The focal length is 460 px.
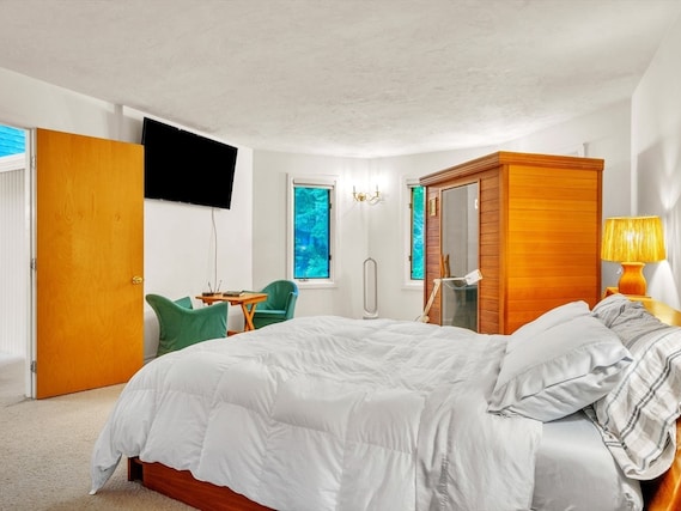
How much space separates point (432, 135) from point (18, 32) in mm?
3960

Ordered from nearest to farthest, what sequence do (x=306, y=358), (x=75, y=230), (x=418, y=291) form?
1. (x=306, y=358)
2. (x=75, y=230)
3. (x=418, y=291)

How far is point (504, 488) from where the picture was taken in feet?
4.64

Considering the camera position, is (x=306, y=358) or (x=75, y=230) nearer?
(x=306, y=358)

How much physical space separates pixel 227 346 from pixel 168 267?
273 cm

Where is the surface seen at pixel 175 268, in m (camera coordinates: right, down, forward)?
(-1.76, 0.14, 4.88)

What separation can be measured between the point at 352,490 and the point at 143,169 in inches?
138

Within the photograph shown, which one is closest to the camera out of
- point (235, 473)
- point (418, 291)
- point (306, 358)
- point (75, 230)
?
point (235, 473)

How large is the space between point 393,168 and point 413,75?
3.01 m

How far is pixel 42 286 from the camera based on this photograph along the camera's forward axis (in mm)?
3426

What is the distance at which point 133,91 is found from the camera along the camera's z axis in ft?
12.3

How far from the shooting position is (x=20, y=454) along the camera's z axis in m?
2.55

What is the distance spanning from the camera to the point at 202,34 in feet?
9.06

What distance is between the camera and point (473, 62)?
3263 mm

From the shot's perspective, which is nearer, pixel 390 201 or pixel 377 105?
pixel 377 105

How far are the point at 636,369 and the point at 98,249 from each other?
12.2ft

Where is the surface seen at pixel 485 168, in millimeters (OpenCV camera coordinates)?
(1196, -723, 3885)

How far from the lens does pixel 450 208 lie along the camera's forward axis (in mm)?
4560

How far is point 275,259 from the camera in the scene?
6.20 m

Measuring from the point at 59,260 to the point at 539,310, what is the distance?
3.79 m

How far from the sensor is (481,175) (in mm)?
4002

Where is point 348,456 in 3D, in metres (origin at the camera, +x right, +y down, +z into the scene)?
(0.03, 0.69, 1.58)

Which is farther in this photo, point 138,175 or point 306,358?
point 138,175
